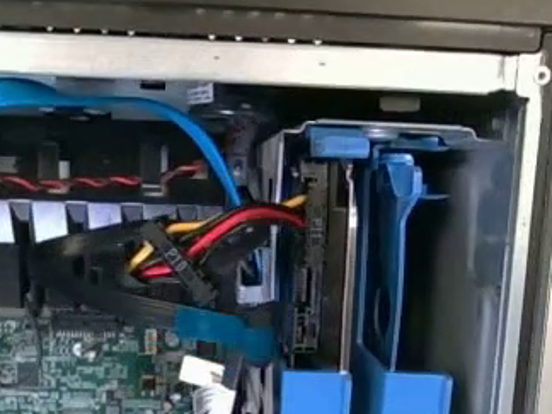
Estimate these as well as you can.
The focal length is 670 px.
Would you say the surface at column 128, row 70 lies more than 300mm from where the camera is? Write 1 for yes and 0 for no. 0
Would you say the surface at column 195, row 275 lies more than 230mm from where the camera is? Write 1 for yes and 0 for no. 0
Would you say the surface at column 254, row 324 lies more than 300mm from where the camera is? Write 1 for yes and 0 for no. 0
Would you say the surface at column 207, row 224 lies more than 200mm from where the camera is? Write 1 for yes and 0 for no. 0
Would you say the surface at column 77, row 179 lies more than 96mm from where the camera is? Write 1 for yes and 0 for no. 1
